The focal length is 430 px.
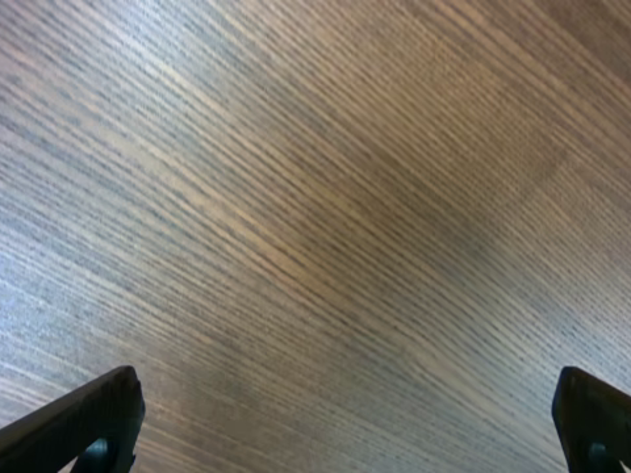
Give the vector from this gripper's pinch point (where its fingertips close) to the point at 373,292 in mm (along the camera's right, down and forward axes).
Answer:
(14, -13, 60)

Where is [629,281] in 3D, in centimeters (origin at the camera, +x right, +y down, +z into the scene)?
(12.8, 1.9, 16.2)

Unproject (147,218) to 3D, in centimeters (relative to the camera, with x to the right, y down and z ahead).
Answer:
(-5.4, -0.6, 14.4)

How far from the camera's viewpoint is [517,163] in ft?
0.488

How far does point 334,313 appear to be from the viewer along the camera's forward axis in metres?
0.156

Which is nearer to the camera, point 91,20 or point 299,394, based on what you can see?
point 91,20

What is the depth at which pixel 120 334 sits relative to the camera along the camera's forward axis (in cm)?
15.2

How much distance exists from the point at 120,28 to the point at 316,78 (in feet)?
0.197

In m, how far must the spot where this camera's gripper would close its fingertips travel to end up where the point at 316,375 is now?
0.069

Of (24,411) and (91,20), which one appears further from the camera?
(24,411)

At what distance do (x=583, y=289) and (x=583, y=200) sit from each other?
0.120 feet

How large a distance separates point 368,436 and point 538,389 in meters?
0.073

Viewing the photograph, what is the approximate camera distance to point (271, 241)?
149mm

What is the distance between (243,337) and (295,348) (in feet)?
0.062

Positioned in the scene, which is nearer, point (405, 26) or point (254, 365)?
point (405, 26)

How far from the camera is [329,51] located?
137 millimetres

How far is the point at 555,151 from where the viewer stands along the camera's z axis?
149 millimetres

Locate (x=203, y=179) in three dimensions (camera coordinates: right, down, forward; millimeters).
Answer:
(-36, -19, 143)

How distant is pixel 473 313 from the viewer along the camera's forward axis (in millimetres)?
160

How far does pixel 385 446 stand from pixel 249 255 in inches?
3.76

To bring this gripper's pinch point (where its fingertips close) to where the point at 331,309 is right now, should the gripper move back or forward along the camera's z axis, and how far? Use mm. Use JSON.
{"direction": "forward", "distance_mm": 61}

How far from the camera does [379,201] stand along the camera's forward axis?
14.8 centimetres

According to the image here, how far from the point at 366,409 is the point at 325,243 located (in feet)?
0.226

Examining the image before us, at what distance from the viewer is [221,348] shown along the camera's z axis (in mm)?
156

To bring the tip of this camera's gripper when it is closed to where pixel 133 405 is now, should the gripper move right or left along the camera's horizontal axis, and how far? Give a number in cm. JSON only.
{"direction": "left", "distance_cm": 4.7}
